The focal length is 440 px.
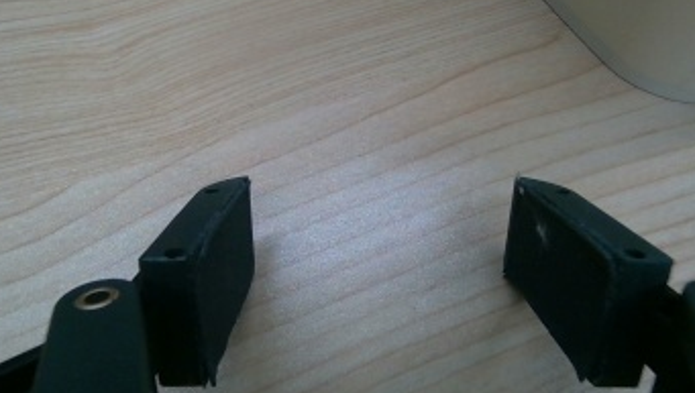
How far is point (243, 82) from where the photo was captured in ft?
0.447

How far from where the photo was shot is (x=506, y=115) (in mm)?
132

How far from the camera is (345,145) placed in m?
0.126

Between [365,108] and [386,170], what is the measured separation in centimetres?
2.2

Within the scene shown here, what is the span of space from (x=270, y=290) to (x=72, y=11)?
0.127 meters

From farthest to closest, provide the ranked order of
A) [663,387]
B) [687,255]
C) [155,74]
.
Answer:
1. [155,74]
2. [687,255]
3. [663,387]

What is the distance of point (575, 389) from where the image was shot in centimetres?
9.7

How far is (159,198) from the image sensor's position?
11.7cm

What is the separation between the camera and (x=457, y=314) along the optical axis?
0.105 metres

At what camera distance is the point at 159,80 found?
0.136 metres

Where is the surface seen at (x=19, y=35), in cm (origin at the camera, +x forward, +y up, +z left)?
(14.5, 5.5, 11.2)

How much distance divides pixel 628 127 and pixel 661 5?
3.3 centimetres

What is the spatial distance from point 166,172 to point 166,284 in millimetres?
66

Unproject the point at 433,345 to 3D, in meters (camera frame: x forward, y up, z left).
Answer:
(0.101, -0.034, -0.019)

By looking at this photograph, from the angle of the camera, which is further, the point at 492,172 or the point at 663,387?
the point at 492,172

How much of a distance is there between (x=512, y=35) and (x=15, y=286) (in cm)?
16.2

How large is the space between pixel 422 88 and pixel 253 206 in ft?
0.208

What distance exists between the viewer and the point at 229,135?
0.416 feet

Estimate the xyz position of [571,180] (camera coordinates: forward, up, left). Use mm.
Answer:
(122, 4, -61)

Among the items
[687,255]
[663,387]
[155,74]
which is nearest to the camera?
[663,387]

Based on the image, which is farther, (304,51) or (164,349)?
(304,51)

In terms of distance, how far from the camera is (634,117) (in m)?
0.132

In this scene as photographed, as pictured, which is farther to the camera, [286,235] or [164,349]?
[286,235]
